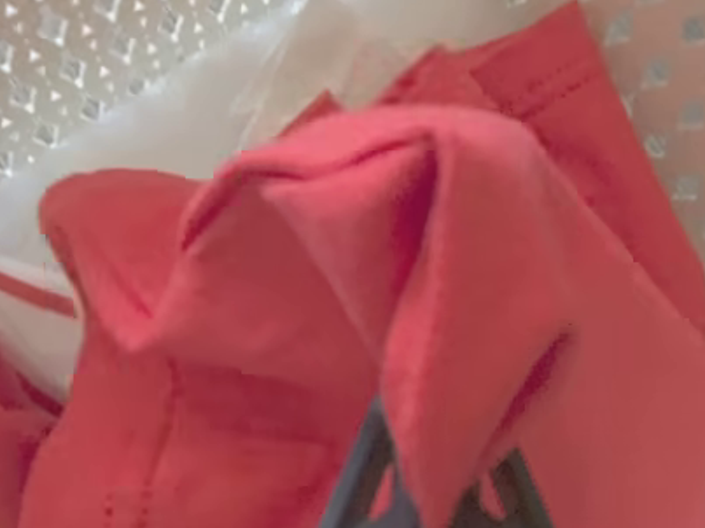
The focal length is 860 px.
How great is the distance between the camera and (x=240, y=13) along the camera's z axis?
19.8cm

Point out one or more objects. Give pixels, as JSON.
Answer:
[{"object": "red clothing", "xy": [413, 263]}]

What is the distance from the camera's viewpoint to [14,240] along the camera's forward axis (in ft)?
0.620

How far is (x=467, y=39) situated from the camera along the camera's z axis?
0.683 ft

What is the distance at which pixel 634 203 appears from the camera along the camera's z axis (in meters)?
0.189

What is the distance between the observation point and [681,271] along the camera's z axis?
189 mm

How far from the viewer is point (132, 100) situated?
196mm

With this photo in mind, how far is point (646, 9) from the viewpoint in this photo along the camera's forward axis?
0.173 metres

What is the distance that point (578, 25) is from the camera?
7.43 inches
